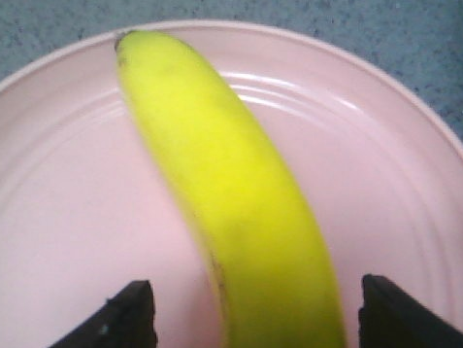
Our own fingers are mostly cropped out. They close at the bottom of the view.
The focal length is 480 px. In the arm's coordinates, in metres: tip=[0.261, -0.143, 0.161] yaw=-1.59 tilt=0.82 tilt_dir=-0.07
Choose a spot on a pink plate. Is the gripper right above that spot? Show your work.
Pink plate: pixel (413, 179)
Going straight down, the gripper lands at: (252, 340)
Gap right in the image ≈ 0.065 m
Gap up in the image ≈ 0.070 m
Image right, in the arm's axes = (cos(yaw), sin(yaw)) = (cos(-1.59), sin(-1.59)) = (-0.019, -1.000)
Image up, in the arm's axes = (-sin(yaw), cos(yaw)) = (1.000, -0.019)
Move = gap right × image right + gap up × image up = 0.065 × (-0.019, -1.000) + 0.070 × (1.000, -0.019) = (0.069, -0.066) m
Target = tip + move = (0.261, -0.143) + (0.069, -0.066) = (0.330, -0.209) m
Distance to move = √(0.069² + (-0.066)²) = 0.095 m
Lined up (within 0.02 m)? 0.095 ≥ 0.02, so no
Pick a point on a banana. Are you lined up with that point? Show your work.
Banana: pixel (237, 236)
Going straight down, the gripper lands at: (252, 340)
Gap right in the image ≈ -0.005 m
Gap up in the image ≈ 0.029 m
Image right, in the arm's axes = (cos(yaw), sin(yaw)) = (cos(-1.59), sin(-1.59)) = (-0.019, -1.000)
Image up, in the arm's axes = (-sin(yaw), cos(yaw)) = (1.000, -0.019)
Move = gap right × image right + gap up × image up = -0.005 × (-0.019, -1.000) + 0.029 × (1.000, -0.019) = (0.029, 0.004) m
Target = tip + move = (0.261, -0.143) + (0.029, 0.004) = (0.290, -0.139) m
Distance to move = √(0.029² + 0.004²) = 0.029 m
Lined up (within 0.02 m)? 0.029 ≥ 0.02, so no
